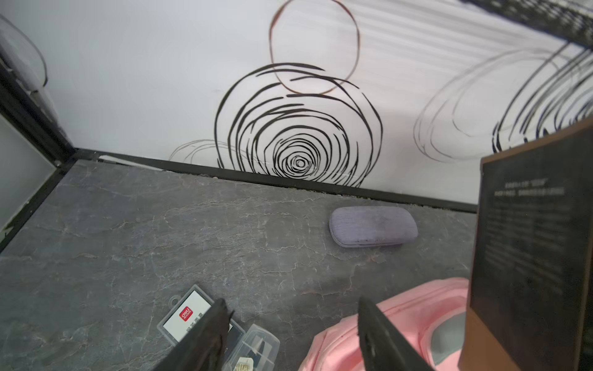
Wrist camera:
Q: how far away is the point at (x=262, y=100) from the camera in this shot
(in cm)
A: 33.1 centimeters
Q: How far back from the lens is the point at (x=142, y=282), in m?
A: 0.273 meters
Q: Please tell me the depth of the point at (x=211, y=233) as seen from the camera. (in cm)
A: 32.7 centimeters
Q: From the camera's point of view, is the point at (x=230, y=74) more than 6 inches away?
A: yep
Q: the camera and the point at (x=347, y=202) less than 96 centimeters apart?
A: yep
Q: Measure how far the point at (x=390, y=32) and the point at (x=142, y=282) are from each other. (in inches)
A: 17.3 inches
